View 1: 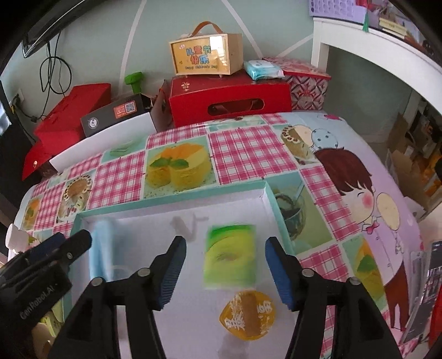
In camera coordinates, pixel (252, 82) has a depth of 37.5 cm.
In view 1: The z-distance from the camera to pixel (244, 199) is 21.2 cm.
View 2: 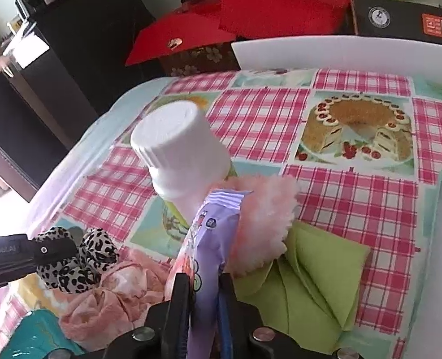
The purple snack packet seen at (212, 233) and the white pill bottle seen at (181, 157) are 6.1 cm apart.
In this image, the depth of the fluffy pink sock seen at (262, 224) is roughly 15.4 cm.
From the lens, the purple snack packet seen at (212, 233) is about 11.5 cm away.
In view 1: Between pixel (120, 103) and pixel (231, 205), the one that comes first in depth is pixel (231, 205).
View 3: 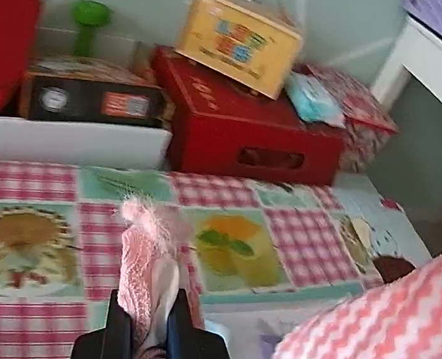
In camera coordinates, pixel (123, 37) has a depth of 70.4 cm.
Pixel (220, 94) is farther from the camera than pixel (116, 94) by 17.2 cm.
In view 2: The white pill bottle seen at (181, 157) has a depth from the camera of 16.1 cm.
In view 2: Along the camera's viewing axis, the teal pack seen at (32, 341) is 10.5 cm out.
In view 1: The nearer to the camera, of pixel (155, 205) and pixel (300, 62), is pixel (155, 205).
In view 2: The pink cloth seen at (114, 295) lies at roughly 14.9 cm from the camera.
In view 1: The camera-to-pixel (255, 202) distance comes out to 21.0 cm.
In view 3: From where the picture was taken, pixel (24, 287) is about 31.4 cm away.
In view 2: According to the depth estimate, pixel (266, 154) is 26.5 cm from the camera.
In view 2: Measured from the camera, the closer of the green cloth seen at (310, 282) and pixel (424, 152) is the green cloth seen at (310, 282).
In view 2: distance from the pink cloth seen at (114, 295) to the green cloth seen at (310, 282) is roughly 11.8 cm
